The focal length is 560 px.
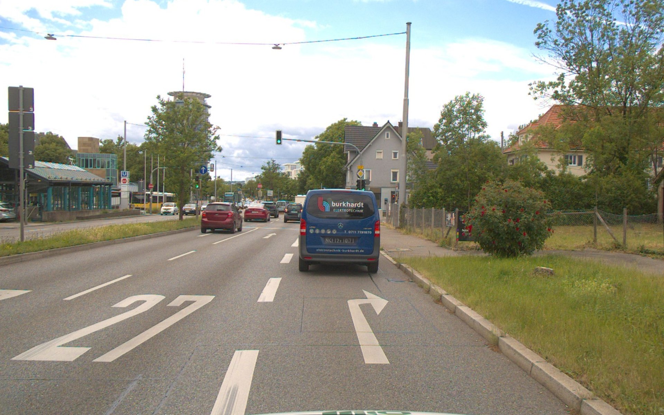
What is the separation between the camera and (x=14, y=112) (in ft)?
47.2

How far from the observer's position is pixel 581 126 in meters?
37.6

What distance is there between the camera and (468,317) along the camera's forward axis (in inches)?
301

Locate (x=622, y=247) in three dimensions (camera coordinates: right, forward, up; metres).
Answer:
(9.16, 17.93, -1.33)

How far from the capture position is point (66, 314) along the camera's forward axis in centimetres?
748

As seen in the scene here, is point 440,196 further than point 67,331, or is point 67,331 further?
point 440,196

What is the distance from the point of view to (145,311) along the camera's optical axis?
7.90m

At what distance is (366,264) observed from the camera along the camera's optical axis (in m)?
12.8

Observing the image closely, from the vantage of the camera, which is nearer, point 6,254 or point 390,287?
point 390,287

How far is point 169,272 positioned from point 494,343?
8.08 metres

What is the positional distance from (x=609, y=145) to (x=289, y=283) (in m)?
26.8

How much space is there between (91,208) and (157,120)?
23864 mm

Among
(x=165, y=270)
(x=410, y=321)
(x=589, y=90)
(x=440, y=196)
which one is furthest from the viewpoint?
(x=589, y=90)

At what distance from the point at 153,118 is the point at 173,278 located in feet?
75.7

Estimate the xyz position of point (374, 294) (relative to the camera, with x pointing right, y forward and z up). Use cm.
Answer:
(65, 982, -152)

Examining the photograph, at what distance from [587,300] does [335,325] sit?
11.6 ft

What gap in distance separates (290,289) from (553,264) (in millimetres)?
5251

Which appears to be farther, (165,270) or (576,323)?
(165,270)

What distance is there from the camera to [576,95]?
126 feet

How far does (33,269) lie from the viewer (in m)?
12.0

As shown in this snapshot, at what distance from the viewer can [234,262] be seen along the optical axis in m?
14.7

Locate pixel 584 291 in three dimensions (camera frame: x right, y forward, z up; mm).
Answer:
(3542, 8005, -1189)

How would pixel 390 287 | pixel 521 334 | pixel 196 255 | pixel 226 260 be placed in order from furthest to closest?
pixel 196 255 → pixel 226 260 → pixel 390 287 → pixel 521 334
